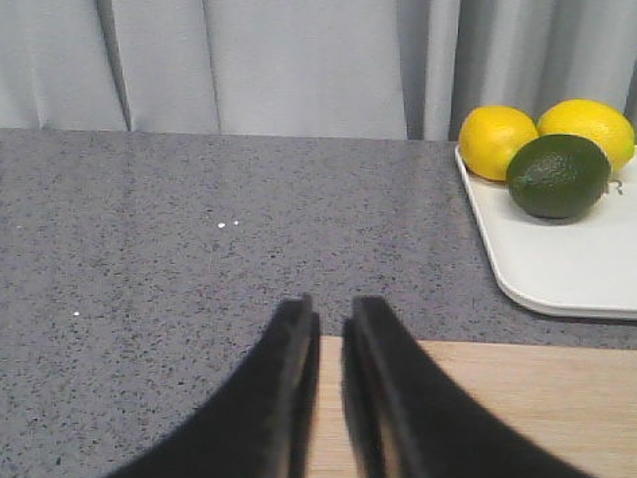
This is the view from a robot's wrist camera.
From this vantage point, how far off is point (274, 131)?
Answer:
66.5 cm
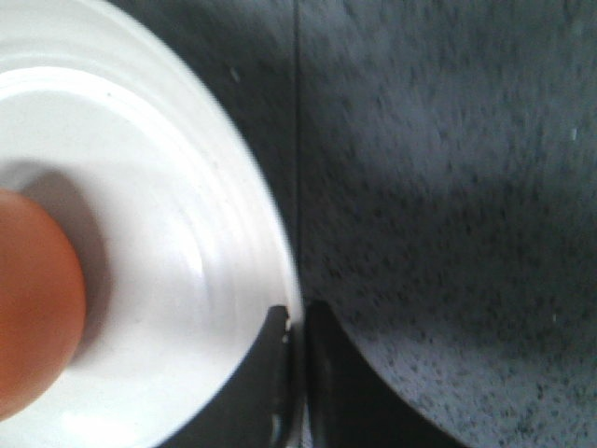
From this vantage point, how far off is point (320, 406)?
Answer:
8.1 cm
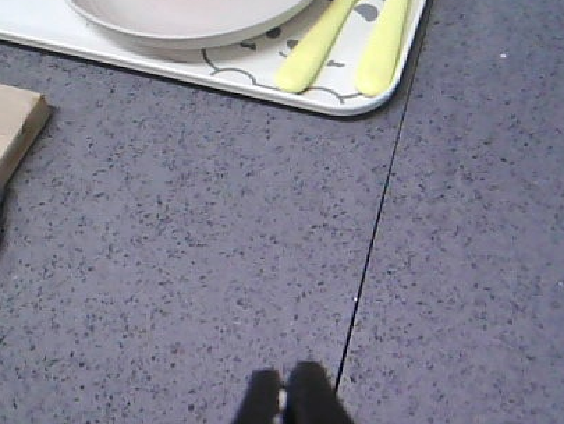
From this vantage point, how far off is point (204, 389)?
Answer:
31.9 cm
